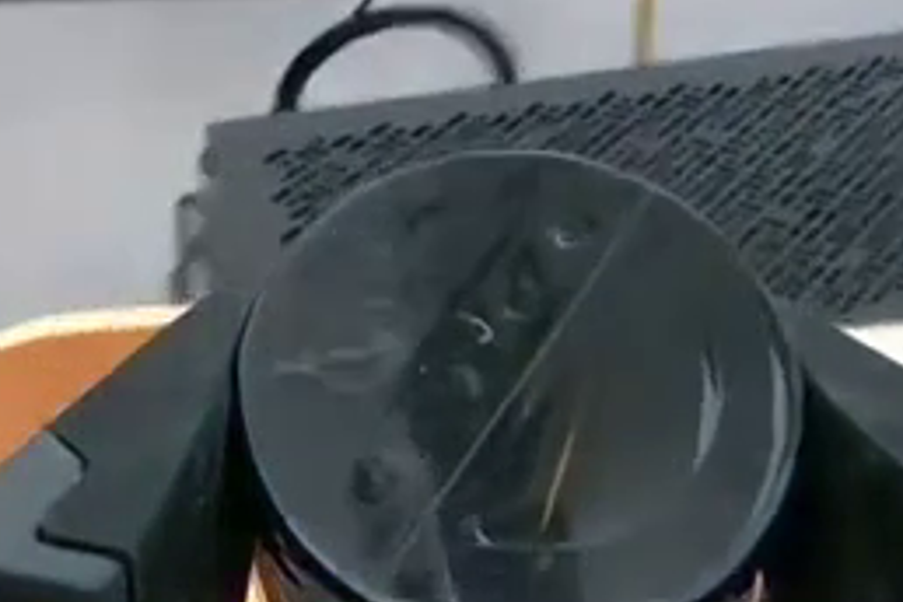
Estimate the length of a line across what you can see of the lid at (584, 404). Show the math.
Actual size: about 4.1 cm
Opposite edges: (239, 404), (796, 404)
Size in the image = 796 - 239 = 557 px
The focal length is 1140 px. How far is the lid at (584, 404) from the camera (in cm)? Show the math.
Distance = focal length * actual size / size in the image = 1140 * 4.1 / 557 = 8.4 cm
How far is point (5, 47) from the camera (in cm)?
154.6
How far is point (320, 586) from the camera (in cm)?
7.9
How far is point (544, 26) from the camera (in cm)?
166.3
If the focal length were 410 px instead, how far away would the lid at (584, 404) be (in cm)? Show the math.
Distance = focal length * actual size / size in the image = 410 * 4.1 / 557 = 3.0 cm
